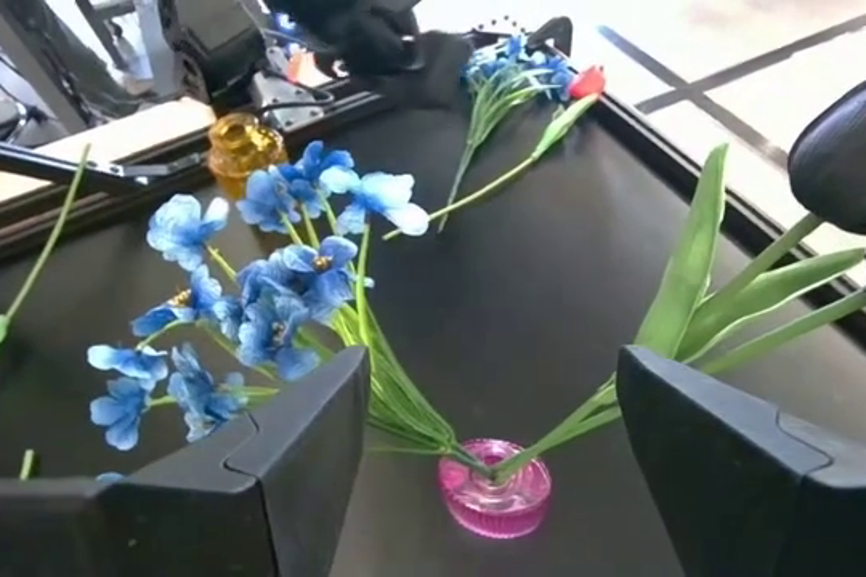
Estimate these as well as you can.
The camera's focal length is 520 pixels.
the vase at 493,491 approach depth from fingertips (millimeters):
151
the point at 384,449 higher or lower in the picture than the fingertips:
lower
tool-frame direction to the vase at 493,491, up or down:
down
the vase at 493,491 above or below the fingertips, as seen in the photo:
below
